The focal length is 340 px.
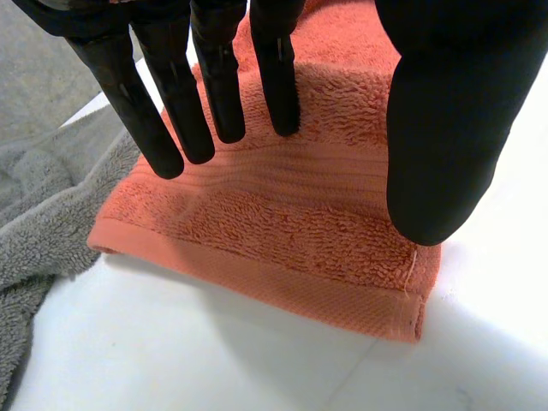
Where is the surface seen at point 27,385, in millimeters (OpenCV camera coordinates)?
(-122, 88, 165)

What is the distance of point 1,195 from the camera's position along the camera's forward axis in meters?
0.328

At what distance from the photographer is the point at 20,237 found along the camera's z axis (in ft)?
0.663

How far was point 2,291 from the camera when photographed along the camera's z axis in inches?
7.74

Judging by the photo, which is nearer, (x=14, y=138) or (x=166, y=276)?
(x=166, y=276)

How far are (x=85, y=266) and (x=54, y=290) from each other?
0.022 metres

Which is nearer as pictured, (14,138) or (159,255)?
(159,255)

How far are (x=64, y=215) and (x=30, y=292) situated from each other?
5.0cm

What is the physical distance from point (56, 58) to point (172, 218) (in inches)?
17.47

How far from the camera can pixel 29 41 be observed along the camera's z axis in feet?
1.446

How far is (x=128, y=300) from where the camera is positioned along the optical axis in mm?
177

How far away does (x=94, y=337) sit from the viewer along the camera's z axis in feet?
0.555

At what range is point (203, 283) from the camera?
0.545 ft

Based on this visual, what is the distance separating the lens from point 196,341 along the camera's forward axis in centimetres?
14.7

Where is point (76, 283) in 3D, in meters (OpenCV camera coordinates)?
(-0.118, 0.045, 0.199)

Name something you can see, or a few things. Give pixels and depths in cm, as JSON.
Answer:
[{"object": "desk", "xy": [172, 351], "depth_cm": 14.8}]

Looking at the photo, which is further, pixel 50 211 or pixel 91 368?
pixel 50 211

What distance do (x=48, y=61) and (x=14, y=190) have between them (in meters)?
0.241
